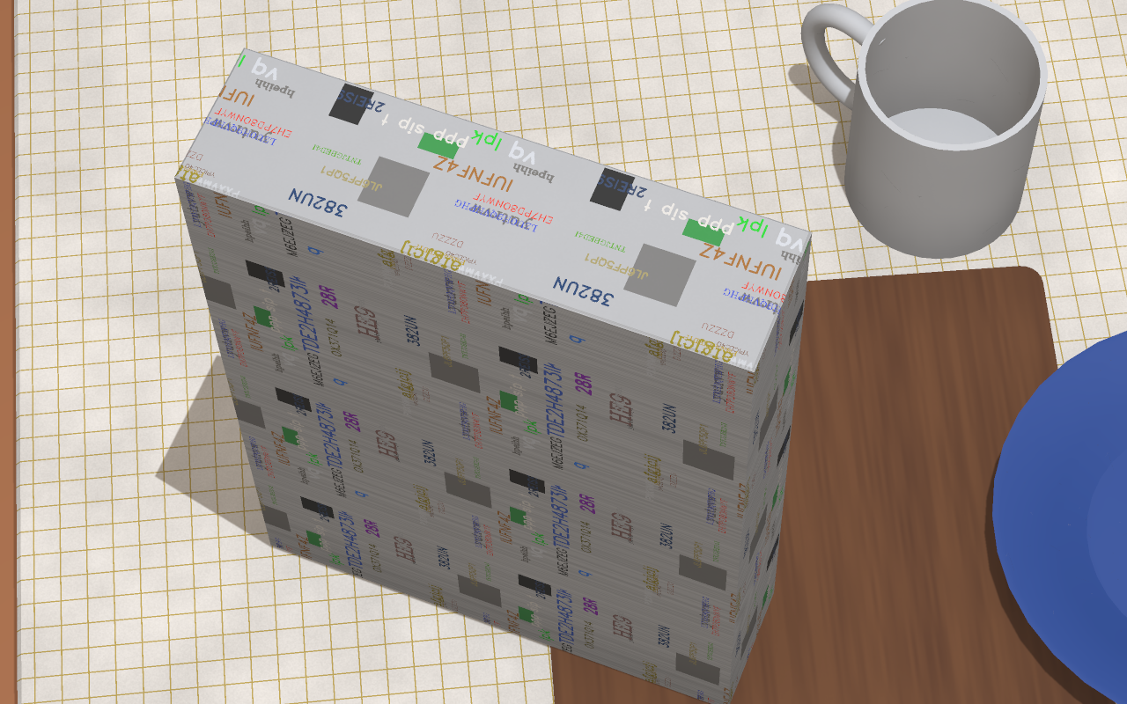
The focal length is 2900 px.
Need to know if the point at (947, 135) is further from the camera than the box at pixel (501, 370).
Yes.
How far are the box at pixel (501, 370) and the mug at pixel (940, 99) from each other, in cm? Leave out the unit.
37.0
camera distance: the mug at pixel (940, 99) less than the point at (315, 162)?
No.
